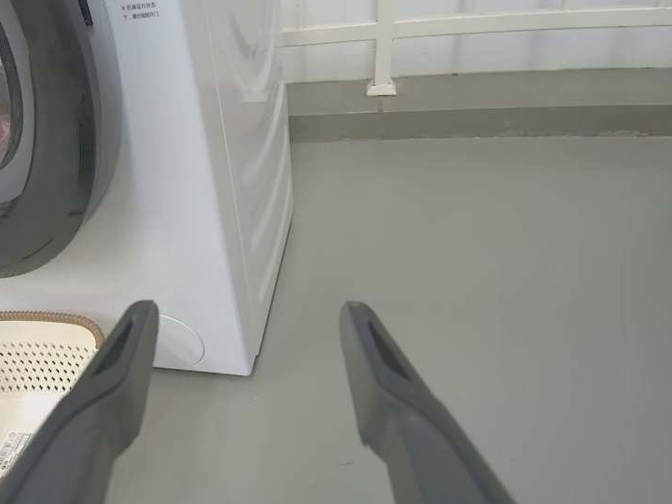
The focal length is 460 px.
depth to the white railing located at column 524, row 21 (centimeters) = 107
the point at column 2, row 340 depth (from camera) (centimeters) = 51
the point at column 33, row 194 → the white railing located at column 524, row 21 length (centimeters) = 107
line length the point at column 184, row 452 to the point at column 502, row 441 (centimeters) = 34
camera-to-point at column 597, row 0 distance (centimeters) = 107
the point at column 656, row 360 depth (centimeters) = 62
